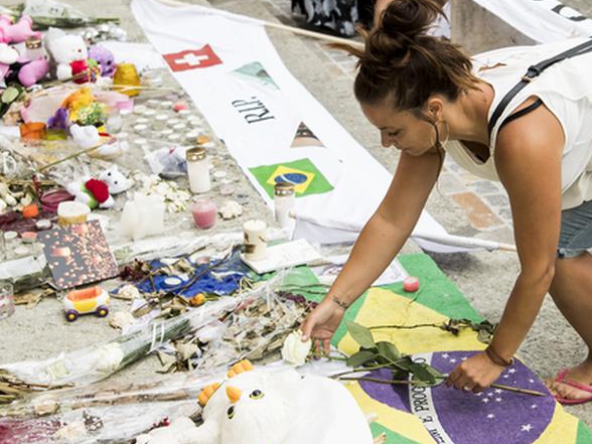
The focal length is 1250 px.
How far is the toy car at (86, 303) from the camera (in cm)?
386.7
